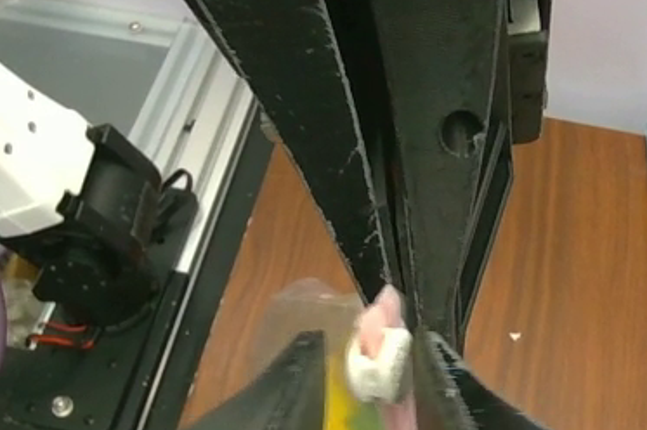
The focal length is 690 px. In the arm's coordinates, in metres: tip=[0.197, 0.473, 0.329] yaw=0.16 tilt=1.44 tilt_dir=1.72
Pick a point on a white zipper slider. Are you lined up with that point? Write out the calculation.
White zipper slider: at (379, 358)
Where the gripper would land if it went straight down: (368, 344)
Error right in the image ≈ 0.001 m
Error up in the image ≈ -0.006 m
Image right, in the arm's axes = (cos(yaw), sin(yaw)) = (cos(0.16), sin(0.16)) = (0.987, 0.159)
Image up, in the arm's axes = (-sin(yaw), cos(yaw)) = (-0.159, 0.987)
Move = error right × image right + error up × image up = 0.001 × (0.987, 0.159) + (-0.006) × (-0.159, 0.987) = (0.002, -0.006) m
Target = tip + move = (0.197, 0.473) + (0.002, -0.006) = (0.199, 0.467) m
Distance to move = √(0.002² + (-0.006)²) = 0.006 m
Lined up (within 0.02 m)? 0.006 < 0.02, so yes
